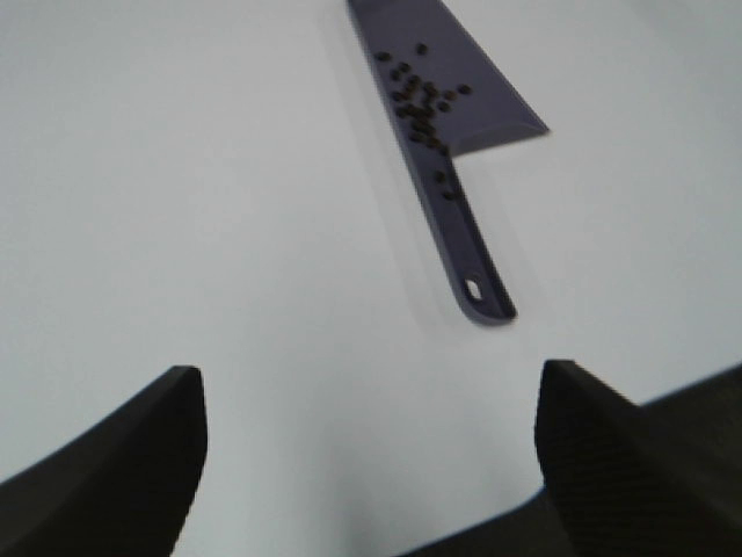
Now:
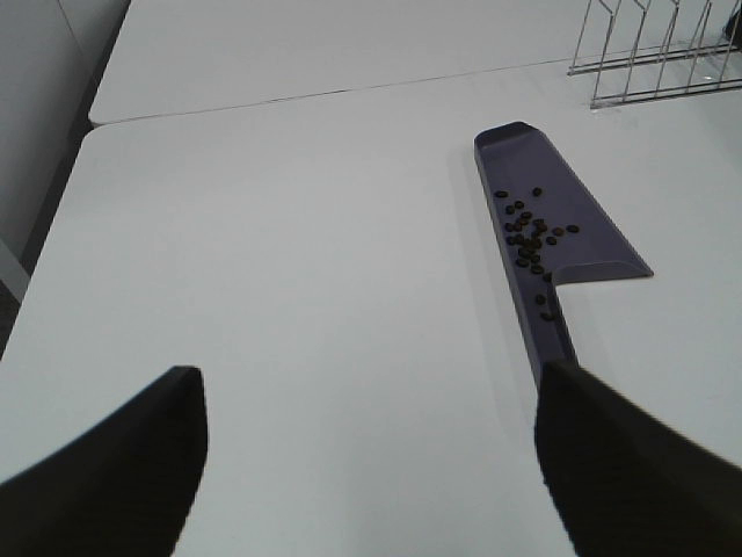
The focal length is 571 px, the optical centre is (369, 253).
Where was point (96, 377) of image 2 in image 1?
out of view
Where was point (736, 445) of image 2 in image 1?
[638, 296]
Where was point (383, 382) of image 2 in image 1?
[283, 296]
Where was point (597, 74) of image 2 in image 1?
out of view
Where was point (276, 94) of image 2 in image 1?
out of view
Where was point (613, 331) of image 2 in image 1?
[515, 199]
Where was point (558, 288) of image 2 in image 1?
[456, 161]
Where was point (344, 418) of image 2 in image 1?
[247, 343]
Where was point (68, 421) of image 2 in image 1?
out of view
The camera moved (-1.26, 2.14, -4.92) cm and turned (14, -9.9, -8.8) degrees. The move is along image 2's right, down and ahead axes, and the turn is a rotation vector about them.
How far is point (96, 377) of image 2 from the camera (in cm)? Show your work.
In image 1: out of view, so can't triangulate
Estimated depth: about 42.6 cm
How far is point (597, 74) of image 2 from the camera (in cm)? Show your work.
In image 1: out of view, so can't triangulate
Estimated depth: about 60.6 cm
